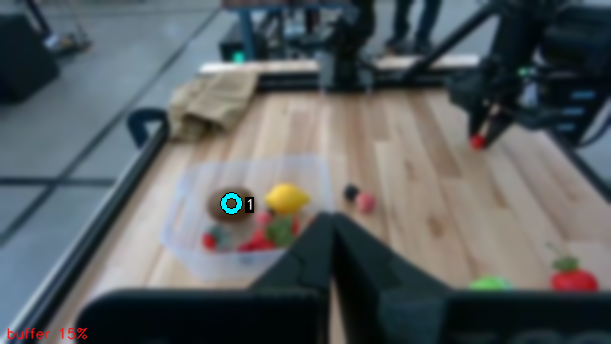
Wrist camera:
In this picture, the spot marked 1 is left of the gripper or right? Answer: left
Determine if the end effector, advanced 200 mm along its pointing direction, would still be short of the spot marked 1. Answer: yes
